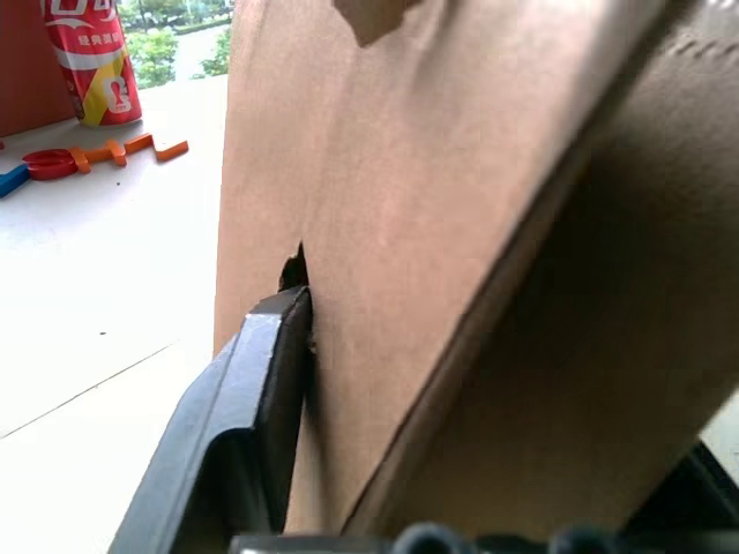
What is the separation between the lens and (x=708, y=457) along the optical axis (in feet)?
0.216

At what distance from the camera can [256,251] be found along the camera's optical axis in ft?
0.415

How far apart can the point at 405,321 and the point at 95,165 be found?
1.379ft

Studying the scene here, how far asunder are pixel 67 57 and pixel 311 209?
419mm

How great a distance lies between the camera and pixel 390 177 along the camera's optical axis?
0.215ft

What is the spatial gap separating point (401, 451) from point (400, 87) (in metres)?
0.052

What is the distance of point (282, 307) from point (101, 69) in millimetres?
429

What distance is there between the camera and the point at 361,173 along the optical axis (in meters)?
0.073

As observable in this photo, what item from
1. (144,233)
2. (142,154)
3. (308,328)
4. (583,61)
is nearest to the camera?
(583,61)

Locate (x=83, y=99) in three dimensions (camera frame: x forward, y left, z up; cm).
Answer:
(40.3, 25.8, 16.3)

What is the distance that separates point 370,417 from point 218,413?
21mm

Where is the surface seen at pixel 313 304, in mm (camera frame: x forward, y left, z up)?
(89, 11, -5)

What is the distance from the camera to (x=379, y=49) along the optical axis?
0.234 feet

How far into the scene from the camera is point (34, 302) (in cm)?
23.4

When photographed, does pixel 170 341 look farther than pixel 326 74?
Yes

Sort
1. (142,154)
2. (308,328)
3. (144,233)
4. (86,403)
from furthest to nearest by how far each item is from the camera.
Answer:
1. (142,154)
2. (144,233)
3. (86,403)
4. (308,328)

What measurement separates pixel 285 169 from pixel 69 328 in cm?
17.4

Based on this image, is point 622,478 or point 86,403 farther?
point 86,403

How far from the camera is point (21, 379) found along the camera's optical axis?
0.191m

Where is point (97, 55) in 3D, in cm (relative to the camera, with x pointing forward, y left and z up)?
(39.0, 23.8, 19.7)

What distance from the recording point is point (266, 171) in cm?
12.3

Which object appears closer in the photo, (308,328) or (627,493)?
(627,493)

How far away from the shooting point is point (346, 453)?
6.9cm
